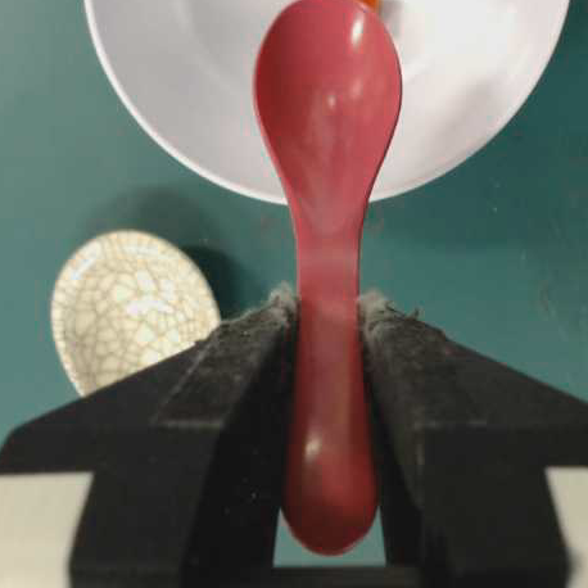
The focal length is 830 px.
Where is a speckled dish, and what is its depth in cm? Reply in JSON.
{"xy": [132, 302], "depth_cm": 33.0}
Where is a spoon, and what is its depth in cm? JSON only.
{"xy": [310, 125], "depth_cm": 16.9}
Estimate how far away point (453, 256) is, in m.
0.326
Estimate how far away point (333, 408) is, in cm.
15.4
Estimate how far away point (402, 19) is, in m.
0.314
